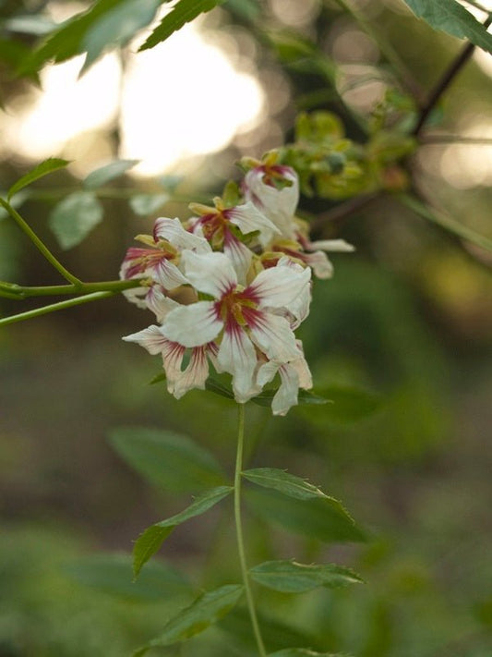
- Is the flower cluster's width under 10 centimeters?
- yes
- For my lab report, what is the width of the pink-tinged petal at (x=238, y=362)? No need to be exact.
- about 1 centimeter
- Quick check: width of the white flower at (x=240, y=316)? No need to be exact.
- about 3 centimeters
